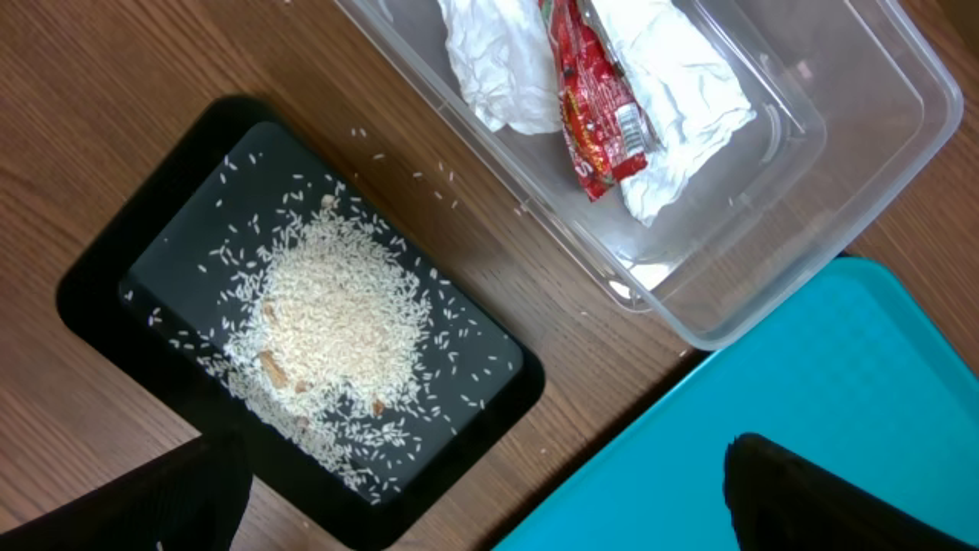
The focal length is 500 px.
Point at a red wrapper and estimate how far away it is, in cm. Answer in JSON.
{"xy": [606, 130], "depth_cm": 31.7}
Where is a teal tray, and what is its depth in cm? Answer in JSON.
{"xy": [845, 380], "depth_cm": 38.3}
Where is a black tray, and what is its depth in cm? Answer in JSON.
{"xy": [133, 282], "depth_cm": 34.1}
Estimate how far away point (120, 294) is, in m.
0.34
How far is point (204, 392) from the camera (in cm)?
34.8
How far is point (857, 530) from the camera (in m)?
0.06
